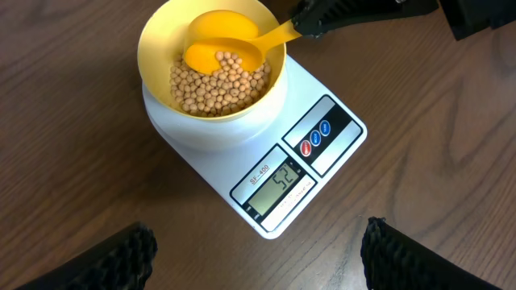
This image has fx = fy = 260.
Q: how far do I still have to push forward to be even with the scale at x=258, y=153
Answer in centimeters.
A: Something like 15.4 centimeters.
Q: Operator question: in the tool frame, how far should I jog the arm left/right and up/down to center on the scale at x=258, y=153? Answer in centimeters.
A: It's 0.2 centimeters to the left and 4.6 centimeters down.
